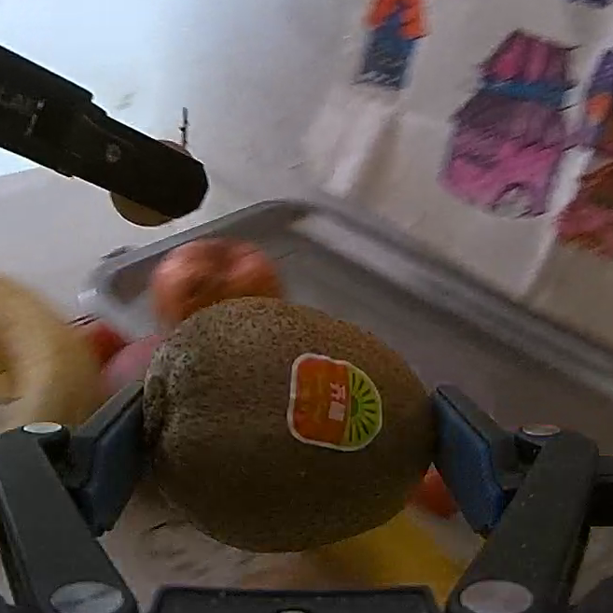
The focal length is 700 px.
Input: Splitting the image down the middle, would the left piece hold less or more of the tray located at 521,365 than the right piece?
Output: Less.
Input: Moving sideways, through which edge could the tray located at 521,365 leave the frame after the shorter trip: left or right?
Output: Right.
